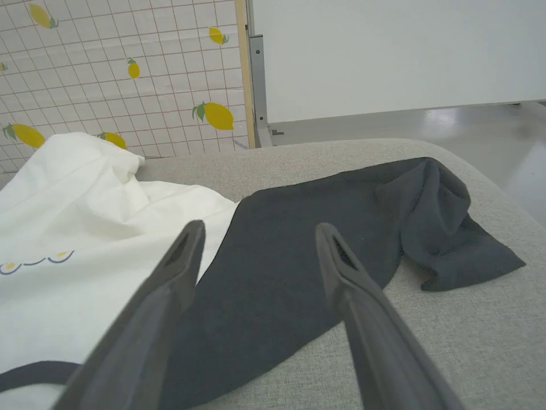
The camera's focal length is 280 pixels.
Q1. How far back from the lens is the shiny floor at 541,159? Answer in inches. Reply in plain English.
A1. The shiny floor at 541,159 sits about 37.7 in away.

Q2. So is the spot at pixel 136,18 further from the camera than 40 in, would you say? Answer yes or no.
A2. no

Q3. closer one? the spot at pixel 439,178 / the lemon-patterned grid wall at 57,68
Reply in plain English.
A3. The spot at pixel 439,178 is in front.

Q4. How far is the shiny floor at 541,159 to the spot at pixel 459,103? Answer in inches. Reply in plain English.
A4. 12.8 in or so.

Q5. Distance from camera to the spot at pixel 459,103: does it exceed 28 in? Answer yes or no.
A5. yes

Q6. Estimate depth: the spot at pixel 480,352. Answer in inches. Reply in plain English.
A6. Its depth is about 7.3 in.

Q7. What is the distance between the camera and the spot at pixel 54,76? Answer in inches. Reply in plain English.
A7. 26.7 in or so.

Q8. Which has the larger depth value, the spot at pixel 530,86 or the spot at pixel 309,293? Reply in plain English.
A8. Probably the spot at pixel 530,86.

